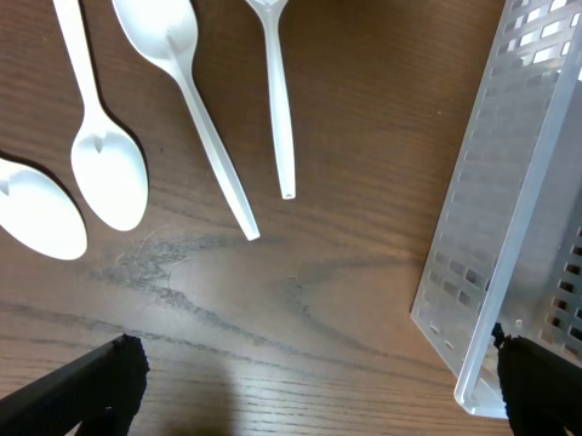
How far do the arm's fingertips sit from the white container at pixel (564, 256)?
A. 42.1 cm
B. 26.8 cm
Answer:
B.
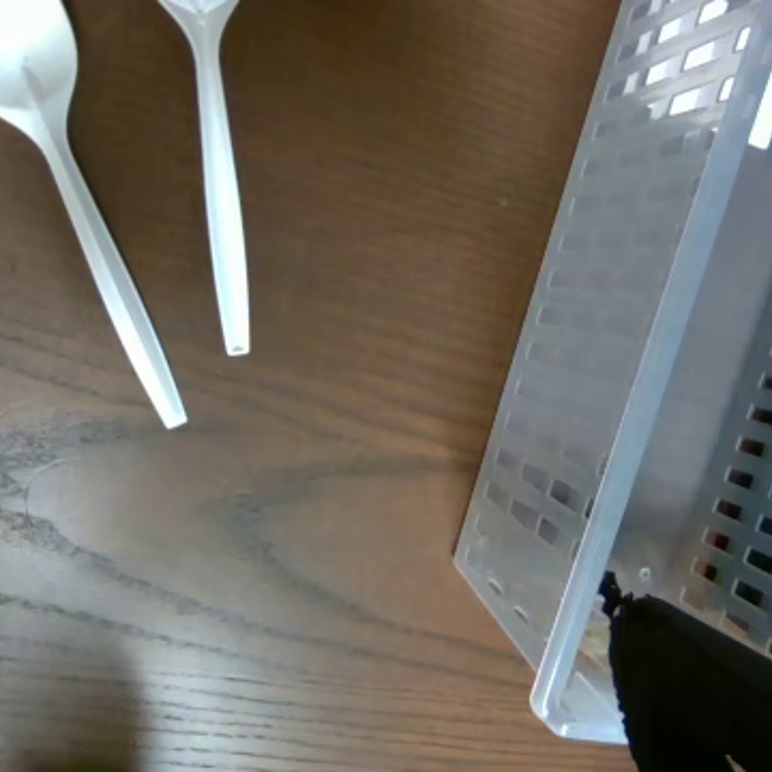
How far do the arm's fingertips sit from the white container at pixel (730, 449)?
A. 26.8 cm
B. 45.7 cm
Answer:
A.
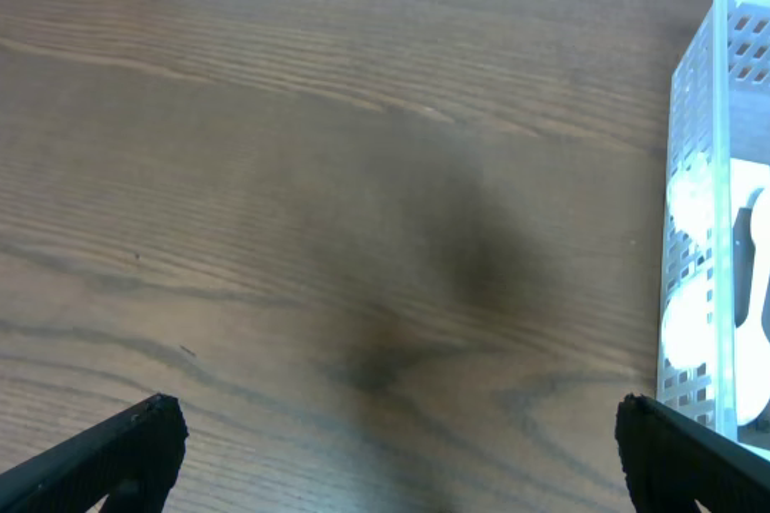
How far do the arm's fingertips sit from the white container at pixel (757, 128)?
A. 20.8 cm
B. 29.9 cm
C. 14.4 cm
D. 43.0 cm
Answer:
D.
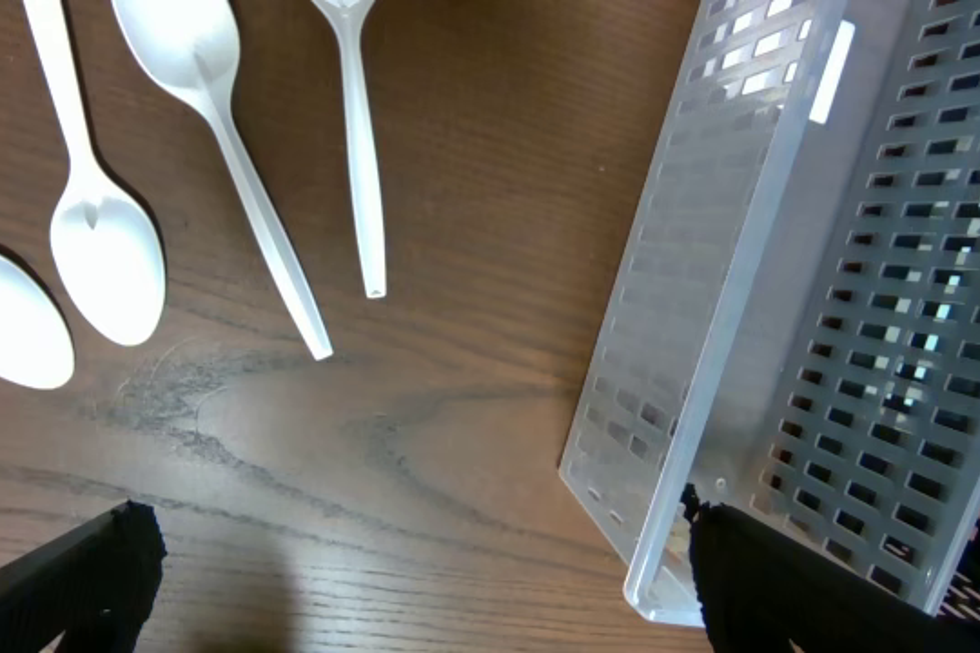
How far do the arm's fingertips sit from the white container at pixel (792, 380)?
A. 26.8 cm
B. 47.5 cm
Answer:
A.
